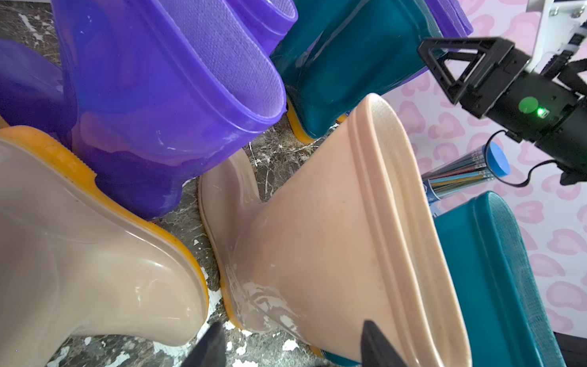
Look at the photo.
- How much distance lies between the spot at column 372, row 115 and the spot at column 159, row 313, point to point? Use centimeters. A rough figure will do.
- The distance is about 24 centimeters.
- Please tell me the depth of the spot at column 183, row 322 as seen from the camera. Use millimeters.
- Roughly 260 millimeters.
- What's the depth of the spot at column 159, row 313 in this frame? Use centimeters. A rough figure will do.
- I'd estimate 24 centimeters.
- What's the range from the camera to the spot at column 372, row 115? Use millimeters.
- It's roughly 184 millimeters from the lens.
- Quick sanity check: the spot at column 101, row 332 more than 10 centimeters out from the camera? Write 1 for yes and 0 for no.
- 1
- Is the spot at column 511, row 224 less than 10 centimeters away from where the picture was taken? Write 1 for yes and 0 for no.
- 0
